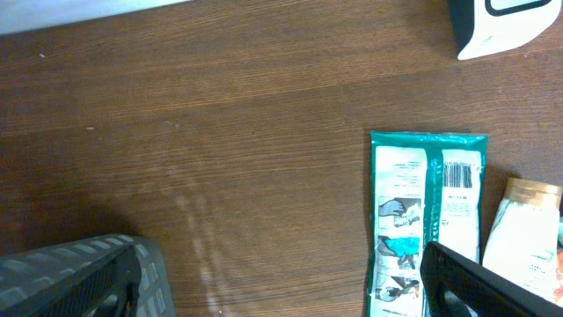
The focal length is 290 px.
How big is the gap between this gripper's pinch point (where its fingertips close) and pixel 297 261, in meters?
0.29

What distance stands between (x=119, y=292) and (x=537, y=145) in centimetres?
46.4

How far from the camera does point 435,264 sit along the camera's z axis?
87 millimetres

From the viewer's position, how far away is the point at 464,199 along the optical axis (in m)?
0.34

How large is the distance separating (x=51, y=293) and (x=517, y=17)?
1.400ft

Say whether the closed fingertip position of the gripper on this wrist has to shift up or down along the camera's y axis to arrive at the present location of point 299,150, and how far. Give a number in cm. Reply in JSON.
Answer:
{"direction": "up", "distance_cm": 4.6}

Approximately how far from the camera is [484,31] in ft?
1.02

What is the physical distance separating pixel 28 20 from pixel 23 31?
2.3 centimetres

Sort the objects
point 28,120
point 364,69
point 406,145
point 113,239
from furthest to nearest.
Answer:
point 28,120 → point 364,69 → point 406,145 → point 113,239

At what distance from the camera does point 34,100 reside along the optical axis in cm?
40.2

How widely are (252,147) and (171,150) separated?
0.359 feet

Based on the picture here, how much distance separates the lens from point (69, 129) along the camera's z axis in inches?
15.62

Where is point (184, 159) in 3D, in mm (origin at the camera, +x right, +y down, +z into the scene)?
(-132, 1, 385)

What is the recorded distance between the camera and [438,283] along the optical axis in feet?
0.28

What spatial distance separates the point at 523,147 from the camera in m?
0.36

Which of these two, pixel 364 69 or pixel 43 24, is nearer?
pixel 364 69

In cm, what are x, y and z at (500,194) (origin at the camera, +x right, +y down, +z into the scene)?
(27.7, 4.4, 35.8)

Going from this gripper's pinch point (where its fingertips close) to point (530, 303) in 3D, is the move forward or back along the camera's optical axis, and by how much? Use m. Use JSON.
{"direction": "back", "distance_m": 0.035}

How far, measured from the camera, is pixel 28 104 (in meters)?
0.40

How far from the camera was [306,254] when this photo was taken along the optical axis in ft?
1.21

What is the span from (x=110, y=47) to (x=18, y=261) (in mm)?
295

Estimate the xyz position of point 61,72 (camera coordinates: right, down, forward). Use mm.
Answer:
(-314, -123, 401)

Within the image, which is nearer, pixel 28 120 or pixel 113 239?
pixel 113 239

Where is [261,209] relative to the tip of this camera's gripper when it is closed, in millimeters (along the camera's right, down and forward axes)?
(-26, 32, 280)

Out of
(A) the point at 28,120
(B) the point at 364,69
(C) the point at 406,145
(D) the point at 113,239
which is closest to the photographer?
(D) the point at 113,239

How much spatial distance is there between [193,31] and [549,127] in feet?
1.57

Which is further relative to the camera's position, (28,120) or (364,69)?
(28,120)
